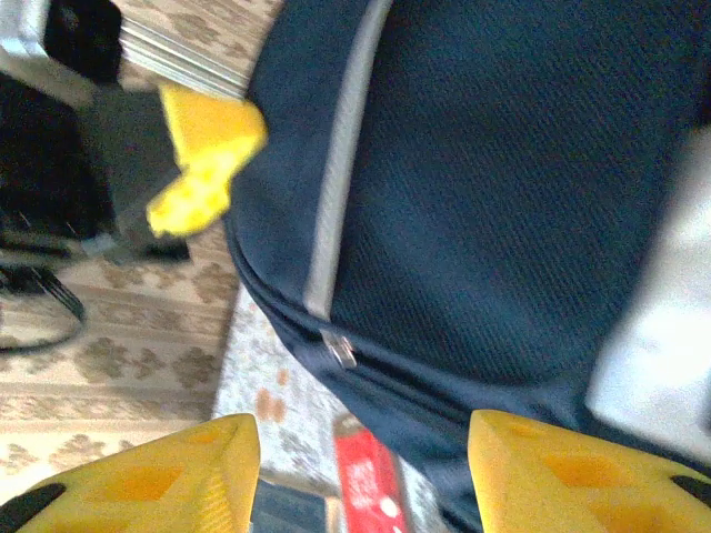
(1) Going by depth from the camera, is the bag at (500, 167) the nearer one relative to point (337, 408)? True or false?
Solution: true
(2) Going by depth from the camera, is point (692, 233) the nearer one relative to point (104, 465)? True or false?
Solution: false
(3) Going by depth from the camera, is point (9, 147) the nearer one relative to point (291, 508)? True or false?
Solution: true
(4) Going by depth from the camera, is point (502, 420) the nearer one relative to point (431, 262)? True or false?
Solution: true
(5) What is the direct line distance between the bag at (500, 167) and point (337, 408)? No need to be exact.
Solution: I get 35 centimeters.
